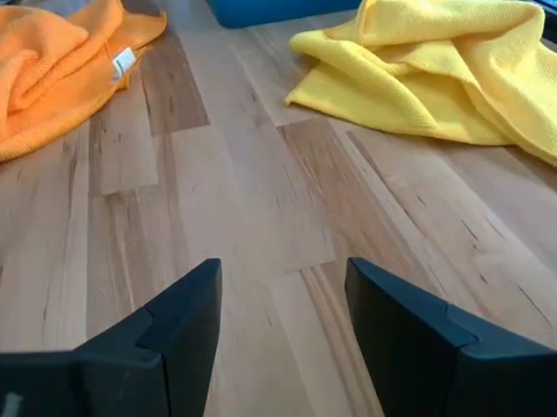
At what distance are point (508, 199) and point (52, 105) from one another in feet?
1.057

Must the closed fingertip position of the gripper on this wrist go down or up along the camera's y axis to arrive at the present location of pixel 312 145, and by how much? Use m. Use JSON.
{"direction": "up", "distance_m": 0.062}

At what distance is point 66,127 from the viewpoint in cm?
26.7

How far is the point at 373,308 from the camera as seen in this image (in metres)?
0.089

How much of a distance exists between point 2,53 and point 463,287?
358mm

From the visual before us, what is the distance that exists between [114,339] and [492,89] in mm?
299

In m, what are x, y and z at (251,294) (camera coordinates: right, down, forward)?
(-0.014, 0.042, 0.183)

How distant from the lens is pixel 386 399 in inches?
3.30

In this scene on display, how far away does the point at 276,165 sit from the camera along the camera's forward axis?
245 mm

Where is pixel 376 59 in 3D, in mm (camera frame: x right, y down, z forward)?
(75, -115, 298)

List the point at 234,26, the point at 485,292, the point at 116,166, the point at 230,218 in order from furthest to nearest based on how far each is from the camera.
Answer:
1. the point at 234,26
2. the point at 116,166
3. the point at 230,218
4. the point at 485,292

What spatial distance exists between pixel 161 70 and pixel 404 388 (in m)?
0.325

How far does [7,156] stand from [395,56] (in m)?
0.298

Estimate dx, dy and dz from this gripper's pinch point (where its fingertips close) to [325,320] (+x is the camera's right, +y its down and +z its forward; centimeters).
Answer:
(1.8, 3.2, 6.5)

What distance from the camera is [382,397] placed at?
8.6cm

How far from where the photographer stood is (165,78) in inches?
12.57

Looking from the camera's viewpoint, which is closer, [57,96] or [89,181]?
[89,181]

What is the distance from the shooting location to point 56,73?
0.294 metres

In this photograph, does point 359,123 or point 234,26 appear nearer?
point 359,123

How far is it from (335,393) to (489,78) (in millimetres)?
246

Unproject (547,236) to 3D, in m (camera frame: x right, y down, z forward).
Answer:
(0.141, 0.015, 0.208)

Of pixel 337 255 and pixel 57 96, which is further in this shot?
pixel 57 96

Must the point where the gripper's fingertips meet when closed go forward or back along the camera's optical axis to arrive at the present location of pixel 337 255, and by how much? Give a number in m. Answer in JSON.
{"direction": "forward", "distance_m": 0.089}

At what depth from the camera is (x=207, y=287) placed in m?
0.083

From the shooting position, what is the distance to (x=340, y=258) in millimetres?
197

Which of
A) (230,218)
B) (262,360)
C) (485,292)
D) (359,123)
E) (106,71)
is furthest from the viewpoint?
(106,71)

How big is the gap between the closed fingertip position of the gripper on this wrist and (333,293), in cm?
8.1
